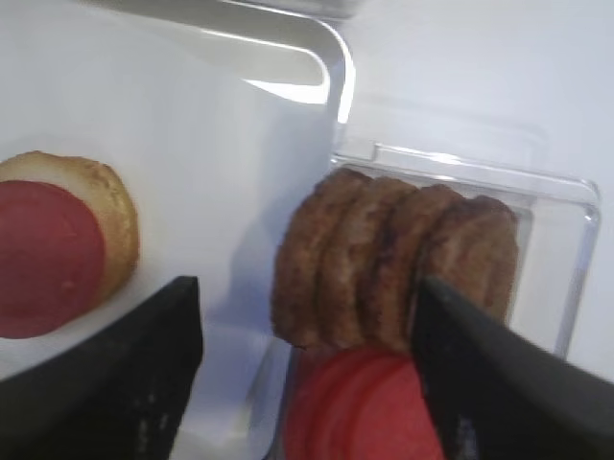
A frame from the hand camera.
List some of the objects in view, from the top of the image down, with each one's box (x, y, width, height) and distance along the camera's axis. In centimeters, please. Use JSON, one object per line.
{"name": "clear plastic container", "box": [331, 140, 269, 217], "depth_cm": 28.0}
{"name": "brown burger patty", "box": [272, 169, 99, 178], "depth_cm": 19.9}
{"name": "brown burger patty", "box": [316, 177, 100, 171], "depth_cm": 19.8}
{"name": "red tomato slice", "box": [0, 181, 105, 157], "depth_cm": 24.7}
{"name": "brown burger patty", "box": [360, 185, 102, 167], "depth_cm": 20.6}
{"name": "brown burger patty", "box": [421, 196, 97, 123], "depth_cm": 22.8}
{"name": "red tomato slice", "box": [283, 348, 99, 112], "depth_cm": 22.7}
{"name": "red tomato slice", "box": [306, 354, 99, 106], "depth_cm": 22.7}
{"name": "red tomato slice", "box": [342, 360, 102, 100], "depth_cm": 24.0}

